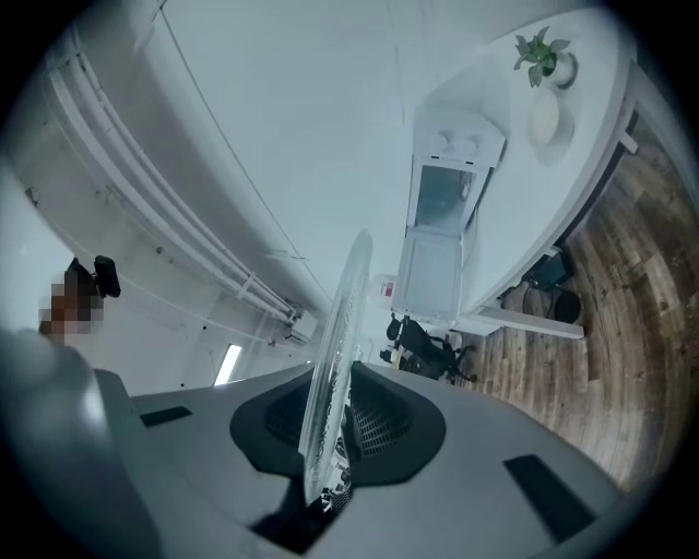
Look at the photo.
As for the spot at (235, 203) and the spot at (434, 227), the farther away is the spot at (235, 203).
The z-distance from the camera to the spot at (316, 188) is 39 inches.
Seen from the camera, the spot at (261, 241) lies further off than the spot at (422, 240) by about 48 inches.
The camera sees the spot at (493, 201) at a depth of 15 inches.
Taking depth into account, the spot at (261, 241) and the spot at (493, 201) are 84 inches apart.
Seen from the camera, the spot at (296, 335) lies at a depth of 145 inches.
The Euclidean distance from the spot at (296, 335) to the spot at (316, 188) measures 136 inches.
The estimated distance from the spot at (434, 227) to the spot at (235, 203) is 68 inches.
